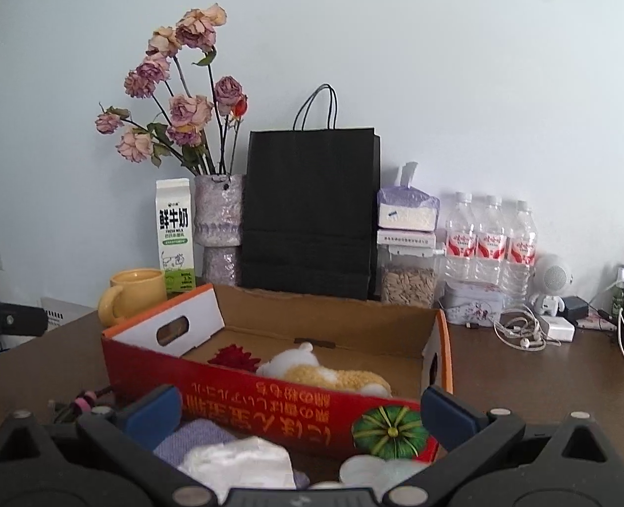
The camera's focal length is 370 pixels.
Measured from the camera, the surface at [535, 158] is 25.1 inches away.
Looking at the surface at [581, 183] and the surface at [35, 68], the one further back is the surface at [35, 68].
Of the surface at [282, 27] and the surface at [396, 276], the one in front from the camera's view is the surface at [396, 276].
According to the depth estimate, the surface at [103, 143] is 37.3 inches from the camera.
